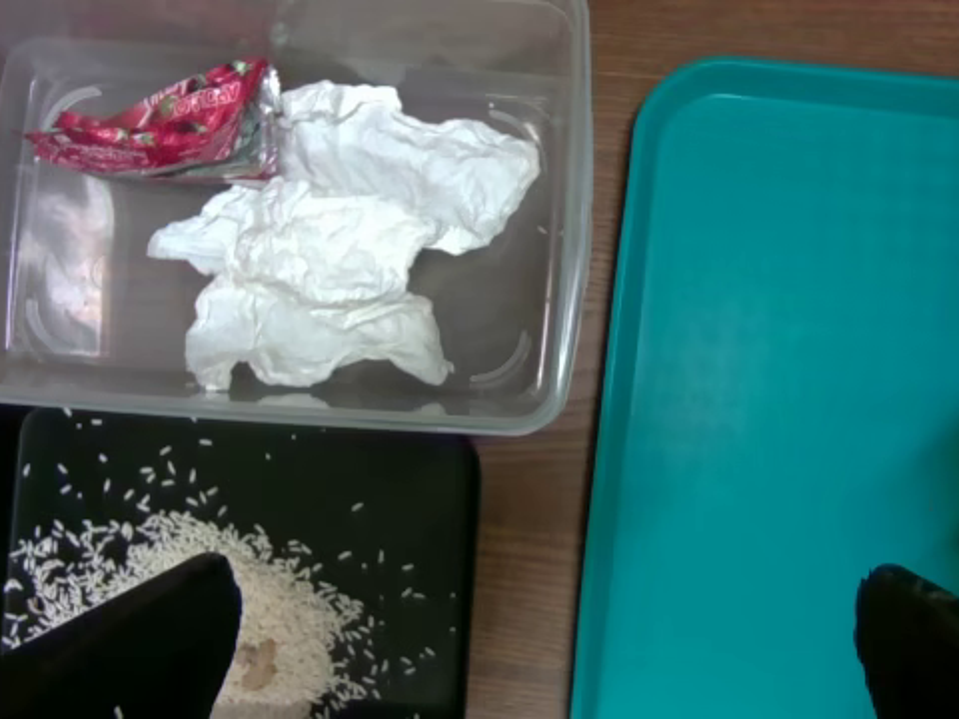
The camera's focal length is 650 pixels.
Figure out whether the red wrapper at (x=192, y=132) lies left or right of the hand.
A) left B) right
A
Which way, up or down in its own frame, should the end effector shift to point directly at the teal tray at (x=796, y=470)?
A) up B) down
B
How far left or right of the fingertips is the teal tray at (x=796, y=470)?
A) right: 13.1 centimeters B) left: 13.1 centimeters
A
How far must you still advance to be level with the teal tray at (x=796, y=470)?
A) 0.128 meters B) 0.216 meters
B
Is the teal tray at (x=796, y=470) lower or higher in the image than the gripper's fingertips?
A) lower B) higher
B
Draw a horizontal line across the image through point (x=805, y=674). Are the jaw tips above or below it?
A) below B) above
B
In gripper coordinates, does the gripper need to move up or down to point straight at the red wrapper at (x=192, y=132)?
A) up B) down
A
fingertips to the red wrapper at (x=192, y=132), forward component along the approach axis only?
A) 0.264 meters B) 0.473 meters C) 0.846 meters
A
